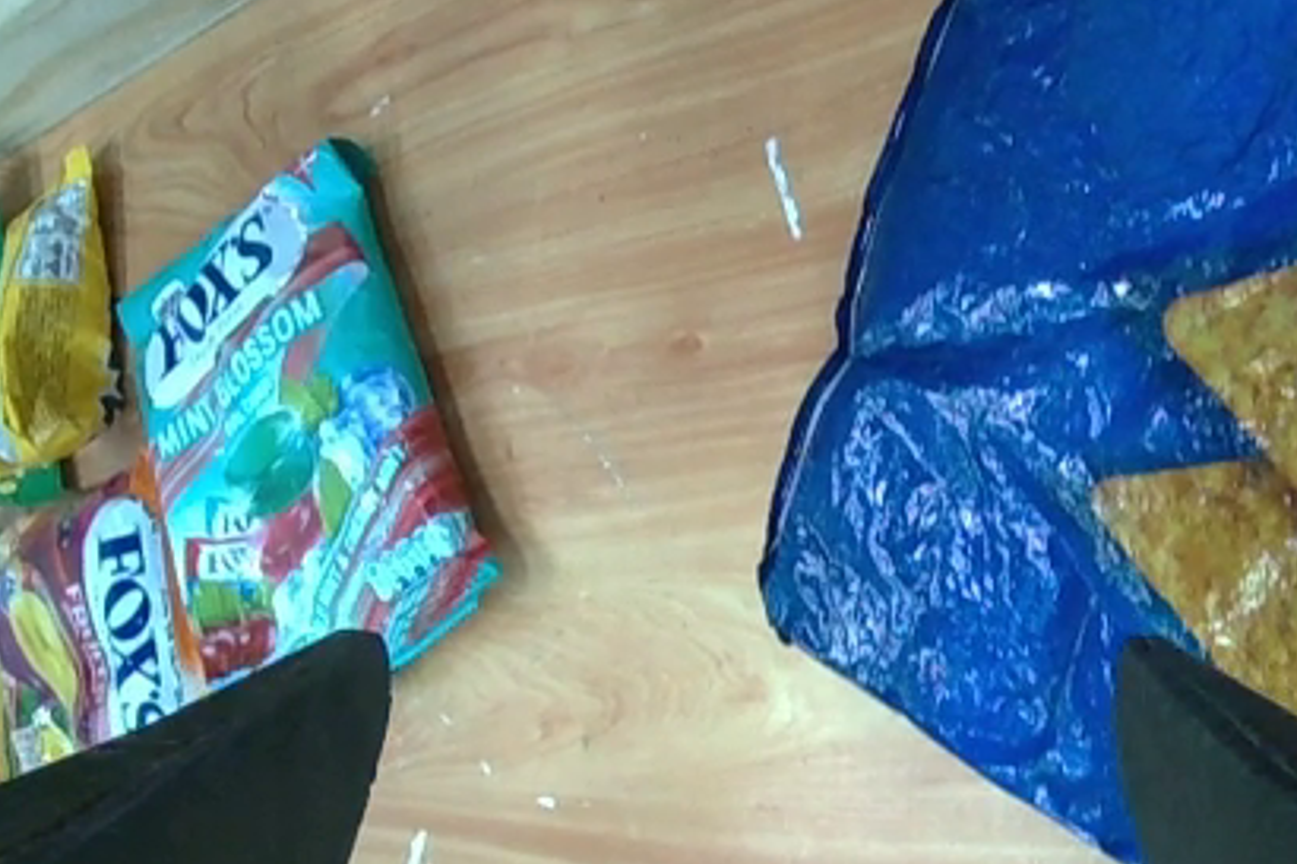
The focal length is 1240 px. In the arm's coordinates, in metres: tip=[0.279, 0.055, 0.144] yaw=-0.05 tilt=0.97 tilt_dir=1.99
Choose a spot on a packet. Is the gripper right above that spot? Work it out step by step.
Packet: at (311, 482)
Going straight down, the gripper lands at: (1066, 587)
Offset right in the picture ≈ -0.242 m
Offset up in the picture ≈ 0.016 m
Picture right, in the arm's axes = (cos(yaw), sin(yaw)) = (cos(-0.05), sin(-0.05)) = (0.999, -0.050)
Picture up, in the arm's axes = (-sin(yaw), cos(yaw)) = (0.050, 0.999)
Move = offset right · picture right + offset up · picture up = -0.242 · (0.999, -0.050) + 0.016 · (0.050, 0.999) = (-0.241, 0.028) m
New position = tip + move = (0.279, 0.055) + (-0.241, 0.028) = (0.038, 0.083) m
Length of the move = √((-0.241)² + 0.028²) = 0.243 m
Lined up (within 0.02 m)? 0.243 ≥ 0.02, so no
